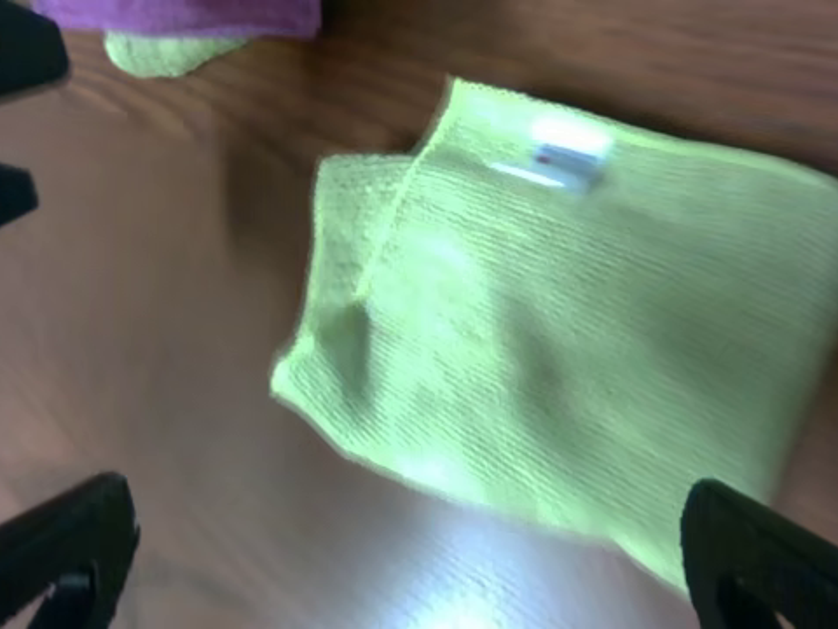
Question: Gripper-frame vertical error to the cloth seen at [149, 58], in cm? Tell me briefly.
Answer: It's 7.0 centimetres up.

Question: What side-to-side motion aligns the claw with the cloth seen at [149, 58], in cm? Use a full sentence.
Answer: The horizontal offset in the image from the tool tip to the cloth seen at [149, 58] is 13.8 centimetres to the left.

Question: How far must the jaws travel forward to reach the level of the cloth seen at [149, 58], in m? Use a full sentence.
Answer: Moving straight along its axis, the tool tip reaches the level of the cloth seen at [149, 58] after 0.259 metres.

